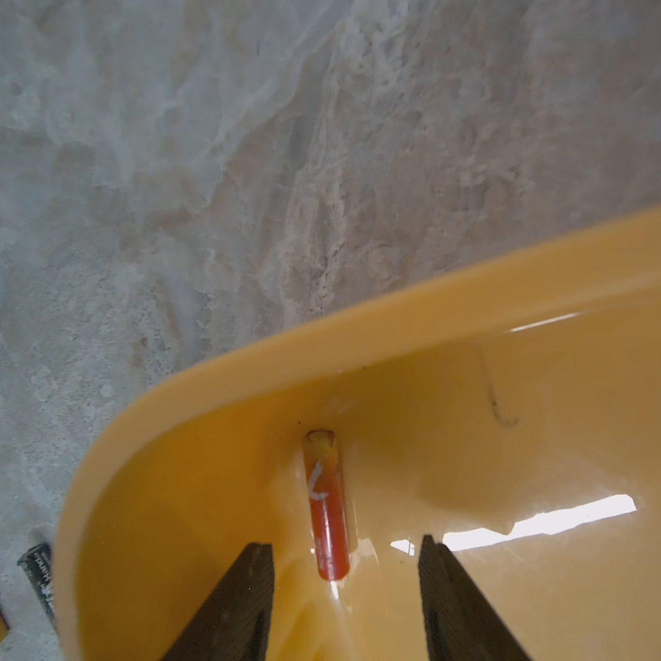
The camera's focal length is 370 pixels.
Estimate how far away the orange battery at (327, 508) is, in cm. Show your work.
Actual size ≈ 4.3 cm
Edge pixels: (318, 430), (336, 579)
Apparent size = sqrt((336 - 318)^2 + (579 - 430)^2) = 150 px
Depth = focal length * actual size / apparent size = 370 * 4.3 / 150 = 10.6 cm
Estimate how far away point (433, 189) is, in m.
0.091
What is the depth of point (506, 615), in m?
0.107
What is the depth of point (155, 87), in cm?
10.3
